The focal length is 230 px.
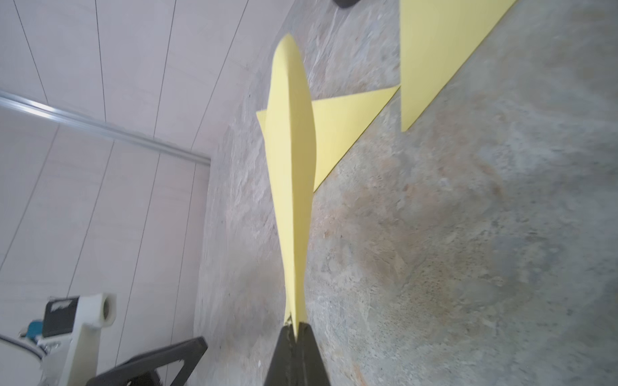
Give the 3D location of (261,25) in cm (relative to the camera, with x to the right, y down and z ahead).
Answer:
(-10.6, -33.6, 50.3)

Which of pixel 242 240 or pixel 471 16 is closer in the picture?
pixel 471 16

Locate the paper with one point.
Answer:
(292, 167)

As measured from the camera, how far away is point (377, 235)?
19.7cm

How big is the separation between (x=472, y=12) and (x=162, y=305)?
85.0 cm

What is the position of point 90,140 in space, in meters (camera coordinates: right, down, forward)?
(-0.717, -0.159, 0.700)

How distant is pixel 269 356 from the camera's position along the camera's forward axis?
0.29 metres

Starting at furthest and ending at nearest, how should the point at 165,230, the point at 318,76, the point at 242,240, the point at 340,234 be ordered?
1. the point at 165,230
2. the point at 242,240
3. the point at 318,76
4. the point at 340,234

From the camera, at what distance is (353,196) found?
23.0cm

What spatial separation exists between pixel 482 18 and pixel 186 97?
68.5cm

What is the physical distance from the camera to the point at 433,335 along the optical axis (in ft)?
0.48

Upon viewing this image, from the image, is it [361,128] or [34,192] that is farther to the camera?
[34,192]

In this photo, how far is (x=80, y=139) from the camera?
68.5 cm

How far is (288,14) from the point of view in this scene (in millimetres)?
483

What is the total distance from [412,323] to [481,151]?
0.379 feet

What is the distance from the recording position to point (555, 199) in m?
0.12

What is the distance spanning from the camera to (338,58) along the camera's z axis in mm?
298

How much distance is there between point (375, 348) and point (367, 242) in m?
0.08
